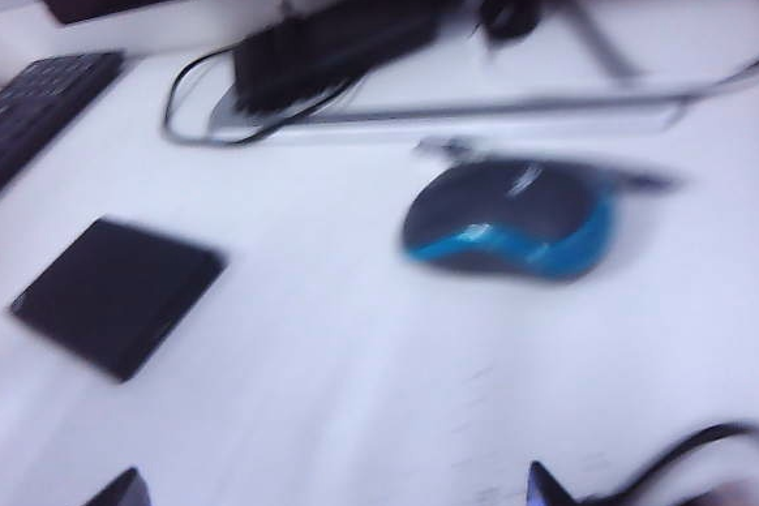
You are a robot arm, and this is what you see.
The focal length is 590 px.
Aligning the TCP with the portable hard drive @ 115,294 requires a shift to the left.
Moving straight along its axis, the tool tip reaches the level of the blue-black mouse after 14.1 cm.
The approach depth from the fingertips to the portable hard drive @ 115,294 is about 20.1 cm.
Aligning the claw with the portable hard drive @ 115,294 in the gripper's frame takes 15.1 cm to the left and 11.6 cm down.
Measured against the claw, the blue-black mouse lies right.
